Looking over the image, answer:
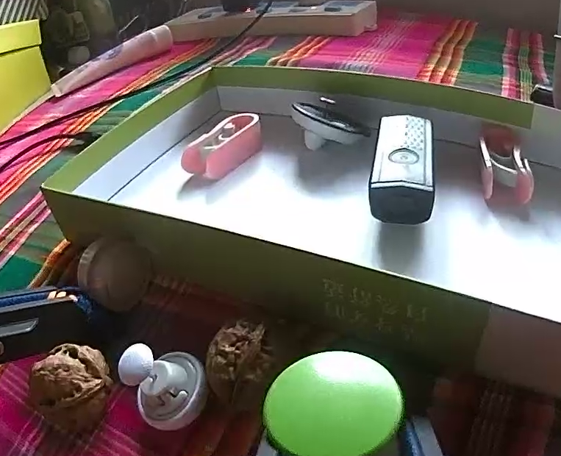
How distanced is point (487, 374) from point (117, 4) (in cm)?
65.1

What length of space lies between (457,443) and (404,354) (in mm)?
34

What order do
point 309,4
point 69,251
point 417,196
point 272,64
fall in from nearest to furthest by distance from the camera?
point 417,196 < point 69,251 < point 272,64 < point 309,4

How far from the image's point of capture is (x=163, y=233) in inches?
6.55

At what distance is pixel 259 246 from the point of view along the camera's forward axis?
0.142 metres

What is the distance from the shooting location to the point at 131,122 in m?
0.246

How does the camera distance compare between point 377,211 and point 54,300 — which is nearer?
point 54,300

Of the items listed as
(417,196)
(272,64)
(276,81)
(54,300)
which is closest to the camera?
(54,300)

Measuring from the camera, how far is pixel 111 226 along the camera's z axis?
185 millimetres

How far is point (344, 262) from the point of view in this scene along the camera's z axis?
0.417 feet

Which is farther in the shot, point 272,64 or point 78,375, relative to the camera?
point 272,64

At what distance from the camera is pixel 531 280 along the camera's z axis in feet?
0.508

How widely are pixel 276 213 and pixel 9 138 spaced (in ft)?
1.120

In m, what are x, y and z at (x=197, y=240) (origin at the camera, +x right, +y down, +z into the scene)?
(-0.029, 0.004, 0.158)

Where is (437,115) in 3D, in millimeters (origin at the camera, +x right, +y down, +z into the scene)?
(82, -64, 231)

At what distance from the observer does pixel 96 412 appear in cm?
13.2

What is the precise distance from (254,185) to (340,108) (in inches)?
2.94

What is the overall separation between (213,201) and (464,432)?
158 mm

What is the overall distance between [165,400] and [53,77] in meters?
0.544

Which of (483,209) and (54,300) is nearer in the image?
(54,300)

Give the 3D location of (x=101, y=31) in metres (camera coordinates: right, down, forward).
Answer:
(-0.256, -0.283, 0.562)

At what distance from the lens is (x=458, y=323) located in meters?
0.117

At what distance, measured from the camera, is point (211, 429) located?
13.1 centimetres
